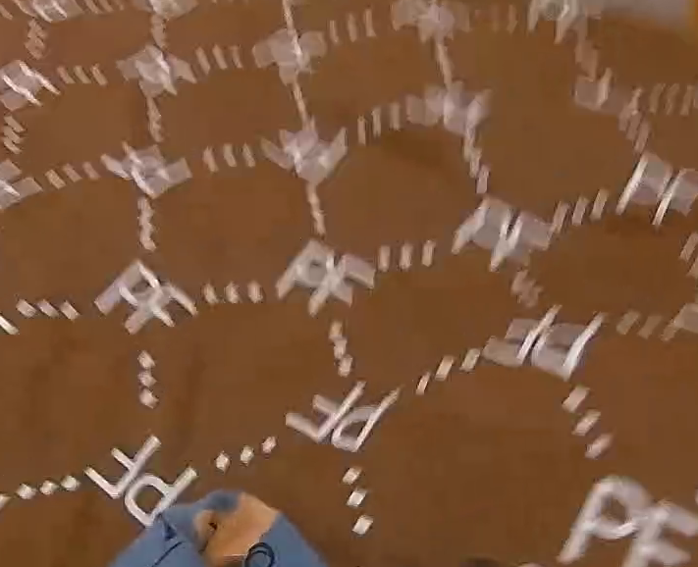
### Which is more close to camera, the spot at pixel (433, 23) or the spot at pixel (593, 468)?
the spot at pixel (593, 468)

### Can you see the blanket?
yes

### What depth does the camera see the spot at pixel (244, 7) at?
40.3 centimetres

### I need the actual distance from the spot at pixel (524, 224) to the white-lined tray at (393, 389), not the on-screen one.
not found

